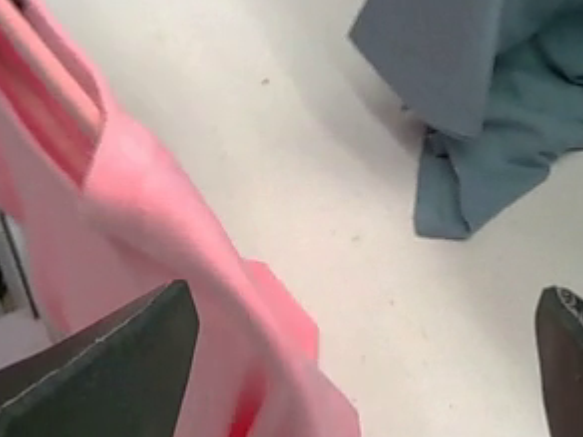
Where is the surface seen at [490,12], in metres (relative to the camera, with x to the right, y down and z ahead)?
(0.143, -0.148, 0.548)

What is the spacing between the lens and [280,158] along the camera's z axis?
71.2cm

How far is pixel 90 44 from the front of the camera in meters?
0.79

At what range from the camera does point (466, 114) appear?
24.20 inches

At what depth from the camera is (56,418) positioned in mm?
94

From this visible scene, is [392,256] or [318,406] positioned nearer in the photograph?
[318,406]

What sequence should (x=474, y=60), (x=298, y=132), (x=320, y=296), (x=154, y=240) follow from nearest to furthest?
(x=154, y=240) < (x=474, y=60) < (x=320, y=296) < (x=298, y=132)

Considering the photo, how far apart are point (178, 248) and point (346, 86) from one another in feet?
1.91

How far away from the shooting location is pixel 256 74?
77.5 cm

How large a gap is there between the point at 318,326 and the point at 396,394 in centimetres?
8.1

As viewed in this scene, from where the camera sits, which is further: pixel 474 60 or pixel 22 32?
pixel 474 60

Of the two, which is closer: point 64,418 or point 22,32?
point 64,418

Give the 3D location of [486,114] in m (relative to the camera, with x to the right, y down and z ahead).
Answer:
(0.175, -0.094, 0.688)

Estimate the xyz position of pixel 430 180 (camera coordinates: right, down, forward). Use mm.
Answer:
(125, -34, 693)

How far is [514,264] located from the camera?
2.133ft

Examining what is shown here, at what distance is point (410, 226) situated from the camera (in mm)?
671

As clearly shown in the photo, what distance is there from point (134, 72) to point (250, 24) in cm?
13.1

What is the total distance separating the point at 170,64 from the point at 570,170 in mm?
397

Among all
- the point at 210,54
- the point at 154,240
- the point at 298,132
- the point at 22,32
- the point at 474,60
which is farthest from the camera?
the point at 210,54

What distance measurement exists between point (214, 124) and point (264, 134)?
4.7 cm

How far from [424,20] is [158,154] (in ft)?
1.31

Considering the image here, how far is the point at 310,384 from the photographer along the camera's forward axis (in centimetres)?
21.4

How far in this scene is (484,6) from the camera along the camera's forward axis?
1.780 feet
